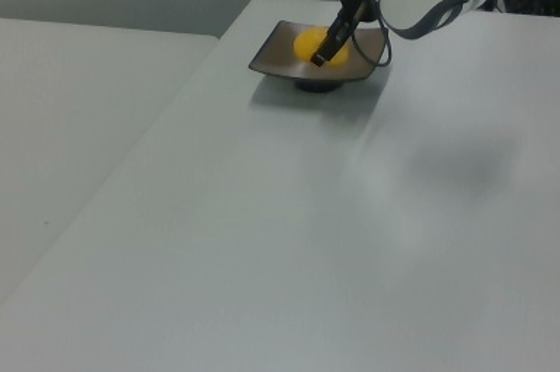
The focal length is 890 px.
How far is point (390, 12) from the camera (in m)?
1.204
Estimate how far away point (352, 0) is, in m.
1.367
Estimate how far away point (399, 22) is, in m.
1.203
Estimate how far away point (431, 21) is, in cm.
118.3
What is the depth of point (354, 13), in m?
1.379
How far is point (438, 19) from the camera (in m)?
1.182
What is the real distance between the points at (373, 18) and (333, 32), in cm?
6.5
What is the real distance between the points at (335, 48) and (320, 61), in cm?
6.7
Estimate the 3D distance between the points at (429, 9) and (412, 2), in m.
0.025
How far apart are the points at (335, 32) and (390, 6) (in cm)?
19.5
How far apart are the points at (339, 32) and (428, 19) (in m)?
0.229
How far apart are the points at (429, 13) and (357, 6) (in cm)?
21.2
